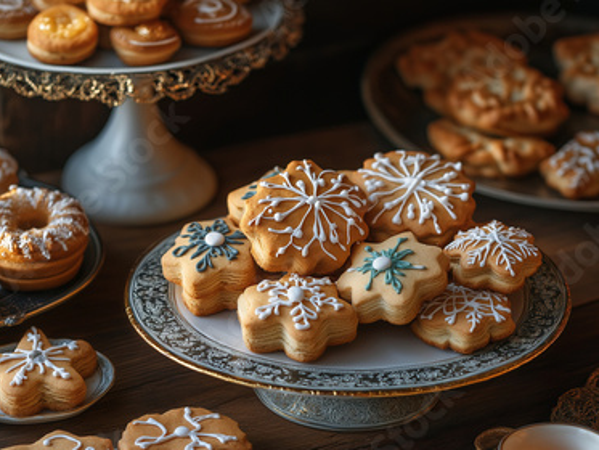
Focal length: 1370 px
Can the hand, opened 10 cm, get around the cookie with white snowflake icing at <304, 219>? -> Yep
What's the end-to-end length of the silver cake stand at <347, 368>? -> Looks like 23.5 cm.
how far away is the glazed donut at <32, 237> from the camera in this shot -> Maybe 89.6 cm.
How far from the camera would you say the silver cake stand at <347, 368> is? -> Looks like 79.4 cm.
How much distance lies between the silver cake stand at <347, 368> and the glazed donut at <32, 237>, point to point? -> Roughly 23.9 cm.
